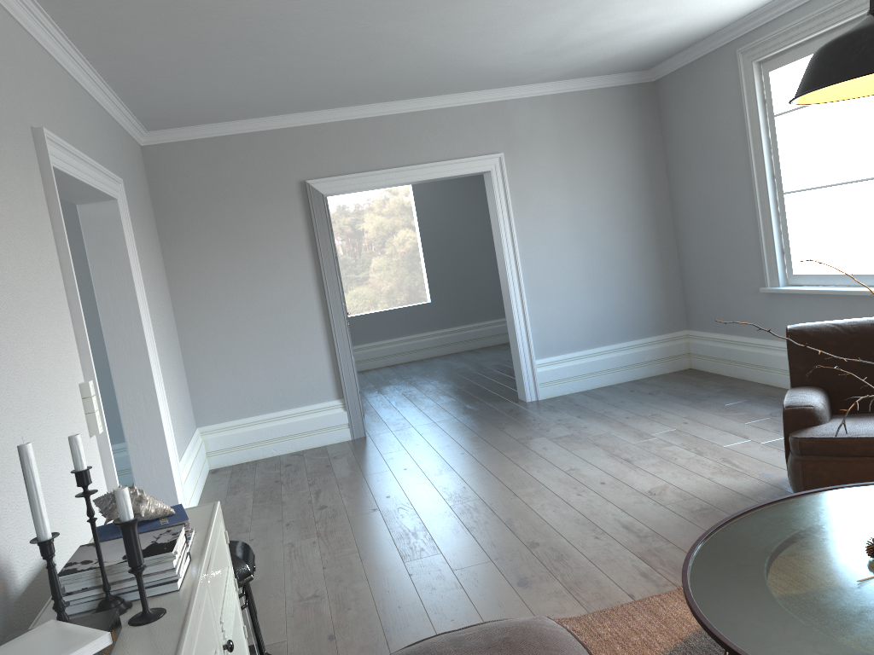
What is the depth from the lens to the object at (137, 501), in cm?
209.1
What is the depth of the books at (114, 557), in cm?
187.9
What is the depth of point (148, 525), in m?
2.099
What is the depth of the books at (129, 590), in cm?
188.7
